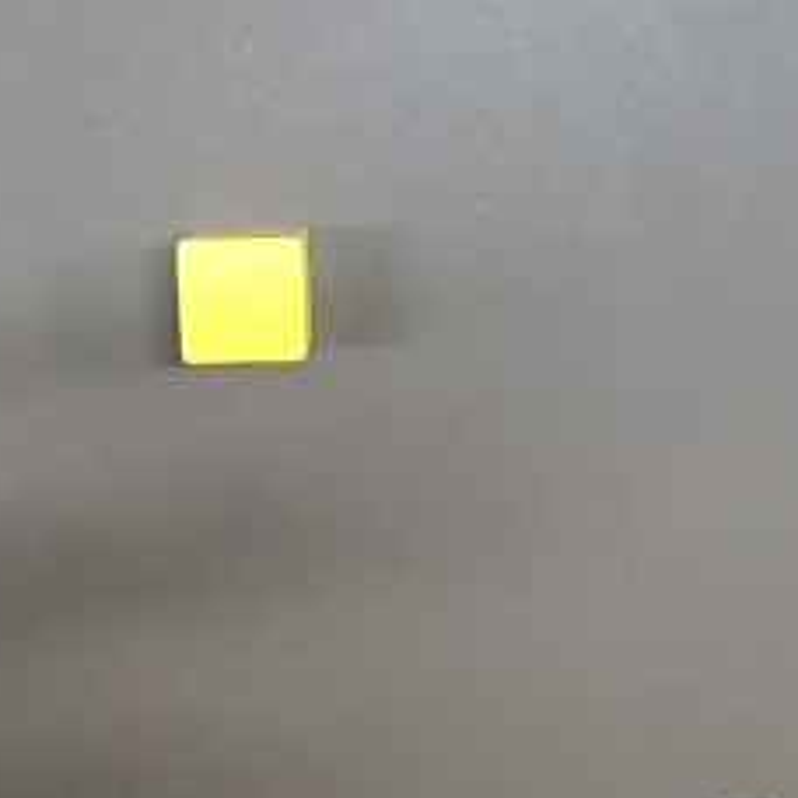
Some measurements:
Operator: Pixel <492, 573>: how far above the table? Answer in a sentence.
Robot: It's 0.0 inches up.
